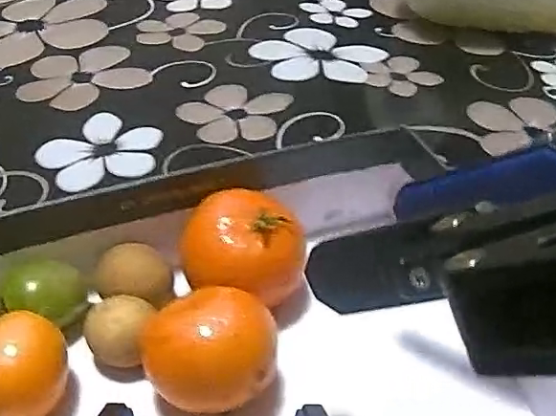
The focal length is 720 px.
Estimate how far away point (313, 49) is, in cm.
39.3
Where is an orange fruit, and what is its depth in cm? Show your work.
Pixel: (208, 351)
Edge pixels: (152, 382), (273, 320)
Size in pixels = √((273 - 152)² + (382 - 320)²) = 136 px
Actual size ≈ 3.8 cm
Depth = focal length × actual size / size in pixels = 720 × 3.8 / 136 = 20.1 cm
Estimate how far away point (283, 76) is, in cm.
36.9
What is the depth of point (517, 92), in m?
0.363
